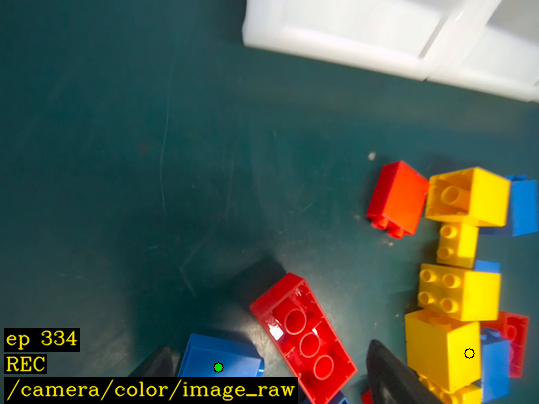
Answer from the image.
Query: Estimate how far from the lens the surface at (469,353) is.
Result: Roughly 0.148 metres.
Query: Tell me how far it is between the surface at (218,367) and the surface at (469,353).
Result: Roughly 0.167 metres.
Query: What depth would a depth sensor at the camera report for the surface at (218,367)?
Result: Roughly 0.108 metres.
